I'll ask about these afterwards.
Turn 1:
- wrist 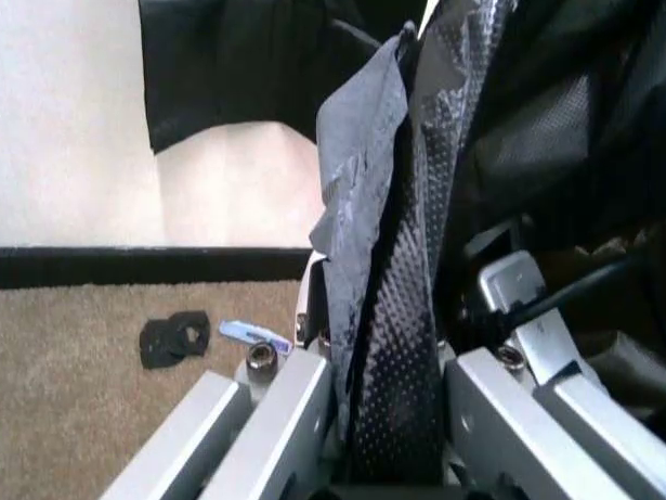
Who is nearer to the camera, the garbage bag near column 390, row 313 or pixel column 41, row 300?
the garbage bag near column 390, row 313

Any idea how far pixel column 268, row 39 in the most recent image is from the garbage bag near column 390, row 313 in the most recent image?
364mm

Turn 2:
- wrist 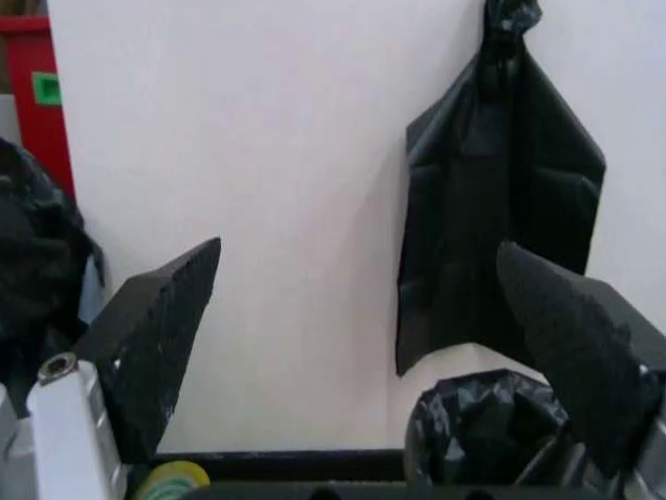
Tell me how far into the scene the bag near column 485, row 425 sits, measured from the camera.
403mm

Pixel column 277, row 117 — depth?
488mm

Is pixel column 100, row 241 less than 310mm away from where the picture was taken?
no

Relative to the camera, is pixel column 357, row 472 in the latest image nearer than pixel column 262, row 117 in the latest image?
no

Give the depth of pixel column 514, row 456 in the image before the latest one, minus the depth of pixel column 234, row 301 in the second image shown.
-480mm

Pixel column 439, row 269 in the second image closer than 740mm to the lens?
yes

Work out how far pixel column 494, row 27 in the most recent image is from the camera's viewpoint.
449mm

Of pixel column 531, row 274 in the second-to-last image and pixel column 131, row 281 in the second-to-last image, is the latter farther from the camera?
yes

